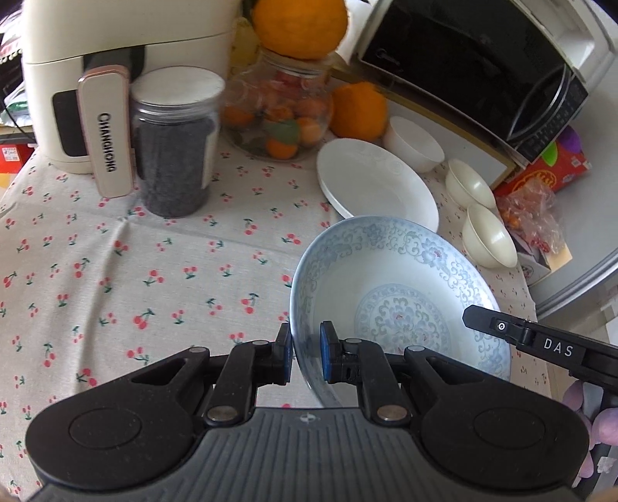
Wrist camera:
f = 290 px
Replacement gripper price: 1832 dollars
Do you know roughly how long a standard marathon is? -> About 42.2 kilometres
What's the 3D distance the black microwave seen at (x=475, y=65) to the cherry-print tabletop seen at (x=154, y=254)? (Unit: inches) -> 20.0
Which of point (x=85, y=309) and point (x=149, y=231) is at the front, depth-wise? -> point (x=85, y=309)
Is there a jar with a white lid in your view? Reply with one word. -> Yes
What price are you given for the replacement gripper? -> The replacement gripper costs 1832 dollars.
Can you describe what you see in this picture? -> A black gripper is close to a blue-and-white patterned plate on a cherry-print tabletop, with jars, oranges, white bowls and a microwave behind it.
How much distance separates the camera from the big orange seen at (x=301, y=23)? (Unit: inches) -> 7.2
